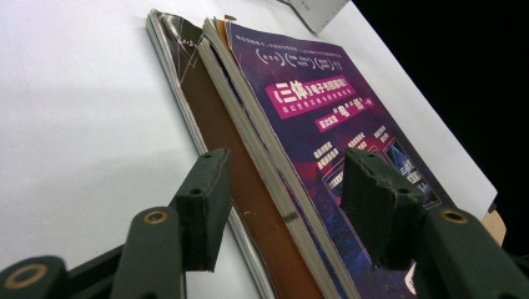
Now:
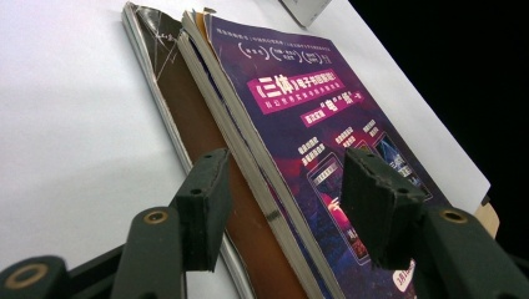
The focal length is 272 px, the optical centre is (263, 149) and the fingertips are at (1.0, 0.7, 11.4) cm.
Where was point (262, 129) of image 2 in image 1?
[280, 133]
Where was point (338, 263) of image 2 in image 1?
[353, 264]
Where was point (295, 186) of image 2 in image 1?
[312, 189]
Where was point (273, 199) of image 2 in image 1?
[291, 202]
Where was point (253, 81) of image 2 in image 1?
[271, 86]
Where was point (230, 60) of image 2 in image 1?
[249, 66]
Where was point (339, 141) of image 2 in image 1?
[352, 146]
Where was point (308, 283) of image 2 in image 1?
[324, 283]
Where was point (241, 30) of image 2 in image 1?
[257, 36]
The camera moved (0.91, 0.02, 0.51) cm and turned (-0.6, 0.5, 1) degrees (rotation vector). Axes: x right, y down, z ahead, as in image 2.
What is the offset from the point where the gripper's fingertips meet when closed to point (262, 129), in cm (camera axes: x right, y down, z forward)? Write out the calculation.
Match in image 1: (280, 133)
Lens distortion: small
Corrected for the turn = (280, 133) rotated by (0.6, -0.5, -1) degrees = (277, 130)
Disparity in x = 277 - 262 = 15 px
Pixels from centre = 277 - 263 = 14 px
Depth = (focal length * move right - pixels from centre * move ahead) / disparity = (272 * 0.91 - 14 * 0.51) / 15 = (247.52 - 7.14) / 15 = 240.38 / 15 = 16.0 cm
Right of the camera = (x - centre x) * depth / focal length = (262 - 263) * 16.0 / 272 = -0.1 cm
Down from the camera = (y - centre y) * depth / focal length = (129 - 149) * 16.0 / 272 = -1.2 cm
Offset = (right, down, depth) - fingertips = (-0.1, -1.2, 16.0) - (1.0, 0.7, 11.4) = (-1.1, -1.9, 4.6) cm
Between the fingers? no
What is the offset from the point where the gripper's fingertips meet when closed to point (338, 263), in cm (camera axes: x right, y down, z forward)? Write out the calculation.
Match in image 1: (353, 264)
Lens distortion: small
Corrected for the turn = (353, 264) rotated by (0.6, -0.5, -1) degrees = (352, 259)
Disparity in x = 352 - 338 = 14 px
Pixels from centre = 352 - 263 = 89 px
Depth = (focal length * move right - pixels from centre * move ahead) / disparity = (272 * 0.91 - 89 * 0.51) / 14 = (247.52 - 45.39) / 14 = 202.13 / 14 = 14.4 cm
Right of the camera = (x - centre x) * depth / focal length = (338 - 263) * 14.4 / 272 = 4.0 cm
Down from the camera = (y - centre y) * depth / focal length = (263 - 149) * 14.4 / 272 = 6.0 cm
Offset = (right, down, depth) - fingertips = (4.0, 6.0, 14.4) - (1.0, 0.7, 11.4) = (3.0, 5.3, 3.0) cm
Between the fingers? no
